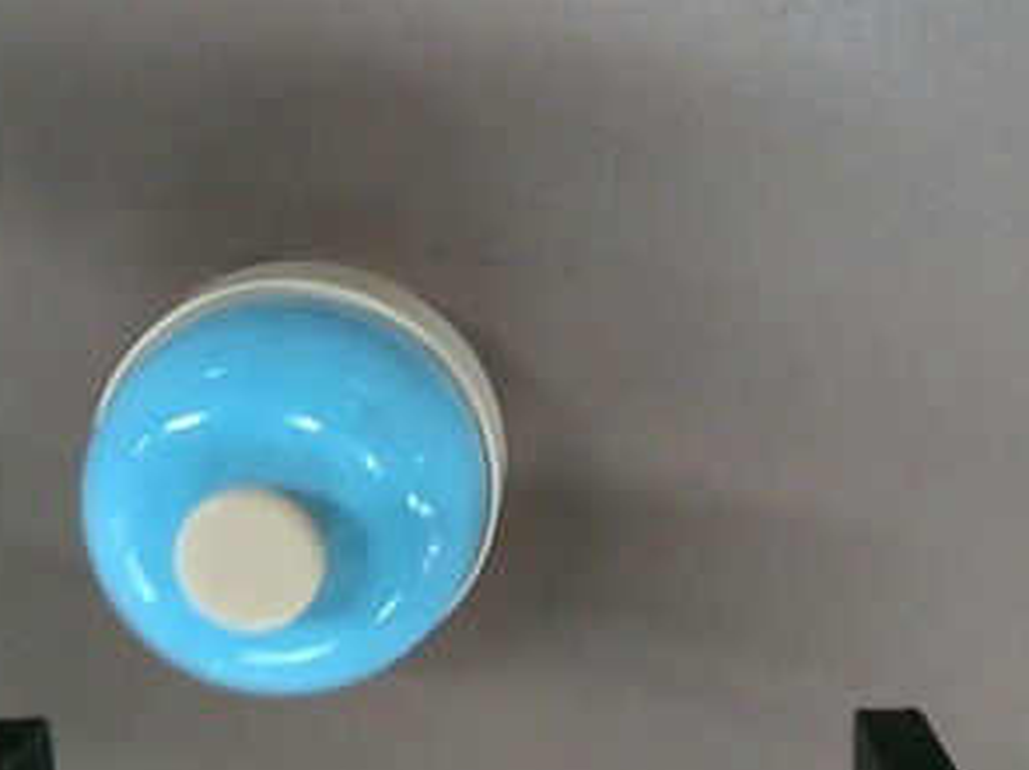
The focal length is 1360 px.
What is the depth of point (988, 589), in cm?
21.9
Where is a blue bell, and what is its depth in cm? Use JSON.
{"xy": [292, 484], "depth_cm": 18.0}
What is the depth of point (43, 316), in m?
0.21
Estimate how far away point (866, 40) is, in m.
0.20
